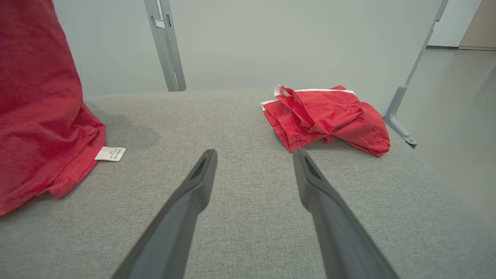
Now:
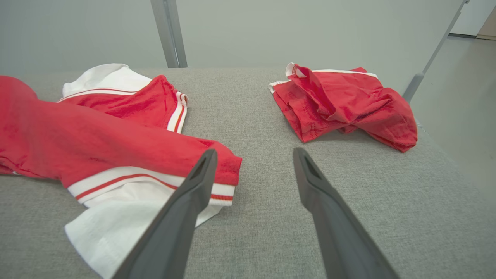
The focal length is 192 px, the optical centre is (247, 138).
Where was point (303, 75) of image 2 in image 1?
[289, 94]
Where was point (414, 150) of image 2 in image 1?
[389, 155]
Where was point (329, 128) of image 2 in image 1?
[312, 138]
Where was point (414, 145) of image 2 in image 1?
[387, 150]
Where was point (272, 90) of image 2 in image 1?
[264, 108]
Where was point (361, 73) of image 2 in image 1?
[340, 90]
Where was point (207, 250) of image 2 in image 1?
[210, 244]
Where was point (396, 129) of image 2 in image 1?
[370, 137]
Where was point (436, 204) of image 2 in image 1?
[408, 200]
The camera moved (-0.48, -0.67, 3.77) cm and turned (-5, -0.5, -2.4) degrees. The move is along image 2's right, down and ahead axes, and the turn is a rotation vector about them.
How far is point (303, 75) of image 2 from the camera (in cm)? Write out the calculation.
Match in image 1: (289, 94)
Lens distortion: small
Without the rotation = (289, 94) rotated by (5, 0.5, 2.4) degrees = (294, 78)
Shift in x = 294 − 303 = -9 px, too small to triangulate
Estimated depth ≈ 29.4 cm
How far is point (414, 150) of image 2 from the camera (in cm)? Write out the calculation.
Match in image 1: (389, 155)
Lens distortion: too large to triangulate
Estimated depth ≈ 24.7 cm
